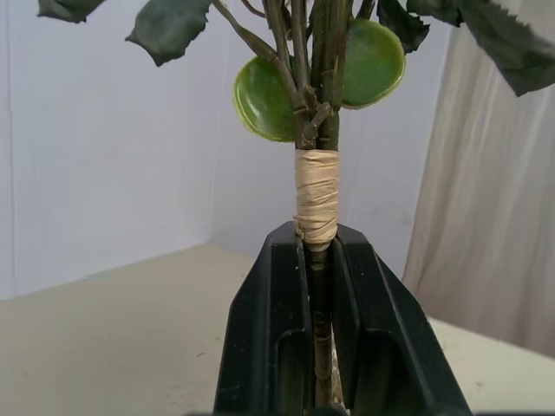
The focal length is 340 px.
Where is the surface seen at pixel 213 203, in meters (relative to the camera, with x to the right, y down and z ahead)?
(-0.154, -0.015, 0.822)

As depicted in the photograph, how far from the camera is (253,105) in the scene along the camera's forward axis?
0.281 ft

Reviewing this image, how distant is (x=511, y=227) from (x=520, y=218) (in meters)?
0.03

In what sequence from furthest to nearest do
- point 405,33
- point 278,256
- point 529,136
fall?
point 529,136, point 405,33, point 278,256

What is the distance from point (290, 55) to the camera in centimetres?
8.9

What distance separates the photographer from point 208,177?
79.1cm

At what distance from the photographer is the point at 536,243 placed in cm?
84.0

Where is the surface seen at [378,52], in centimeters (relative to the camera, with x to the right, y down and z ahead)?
(2.4, -3.8, 8.2)

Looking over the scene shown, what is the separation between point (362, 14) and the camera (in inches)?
3.60

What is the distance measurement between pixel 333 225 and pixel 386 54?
44 millimetres

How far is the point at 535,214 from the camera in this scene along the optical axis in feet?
2.73

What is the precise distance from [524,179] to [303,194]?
955mm

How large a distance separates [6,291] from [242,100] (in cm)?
56.7

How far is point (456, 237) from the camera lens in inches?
34.52

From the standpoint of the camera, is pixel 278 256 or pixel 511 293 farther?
pixel 511 293

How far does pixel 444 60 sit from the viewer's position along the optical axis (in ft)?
2.50

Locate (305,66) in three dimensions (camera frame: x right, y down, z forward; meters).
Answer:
(0.007, -0.035, 0.084)

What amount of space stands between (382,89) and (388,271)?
43mm

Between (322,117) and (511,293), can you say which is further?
(511,293)

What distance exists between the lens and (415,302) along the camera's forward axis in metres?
0.07

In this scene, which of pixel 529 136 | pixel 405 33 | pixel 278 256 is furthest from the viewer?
pixel 529 136

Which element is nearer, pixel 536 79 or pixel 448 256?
pixel 536 79

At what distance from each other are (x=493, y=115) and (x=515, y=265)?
0.38 meters
